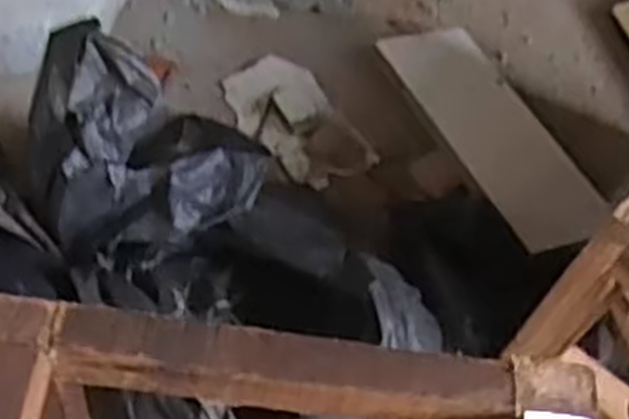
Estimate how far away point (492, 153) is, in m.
0.879
